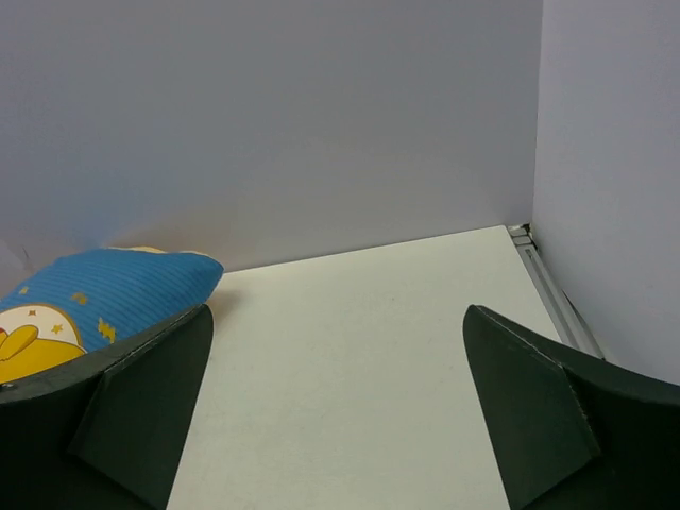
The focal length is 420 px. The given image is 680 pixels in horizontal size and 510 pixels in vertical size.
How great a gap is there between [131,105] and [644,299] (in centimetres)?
83.8

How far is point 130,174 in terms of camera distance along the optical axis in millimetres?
829

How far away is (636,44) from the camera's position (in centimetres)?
42.3

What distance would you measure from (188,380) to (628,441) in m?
0.111

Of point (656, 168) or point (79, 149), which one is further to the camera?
point (79, 149)

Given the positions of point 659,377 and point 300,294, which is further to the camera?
point 300,294

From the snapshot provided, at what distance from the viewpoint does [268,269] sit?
969 mm

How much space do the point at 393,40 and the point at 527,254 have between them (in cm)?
46.1

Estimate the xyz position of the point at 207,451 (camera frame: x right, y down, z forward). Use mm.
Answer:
(-203, 307, 646)

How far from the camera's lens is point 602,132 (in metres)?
0.515

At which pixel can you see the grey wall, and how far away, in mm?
(266, 106), 725 mm

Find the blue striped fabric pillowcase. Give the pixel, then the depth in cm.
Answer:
(117, 292), 72.3 cm

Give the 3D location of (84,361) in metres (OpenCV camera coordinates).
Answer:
(-0.057, 0.024, 0.093)

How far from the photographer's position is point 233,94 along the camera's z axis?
71.5 cm

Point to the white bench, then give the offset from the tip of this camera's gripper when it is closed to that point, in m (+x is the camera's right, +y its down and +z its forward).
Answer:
(361,361), offset (0.043, 0.163, 0.555)

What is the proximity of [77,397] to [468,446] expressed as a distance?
0.578 meters

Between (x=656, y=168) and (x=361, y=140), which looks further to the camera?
(x=361, y=140)

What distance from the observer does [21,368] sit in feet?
1.968

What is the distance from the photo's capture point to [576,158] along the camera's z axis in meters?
0.601

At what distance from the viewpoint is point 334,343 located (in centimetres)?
74.9
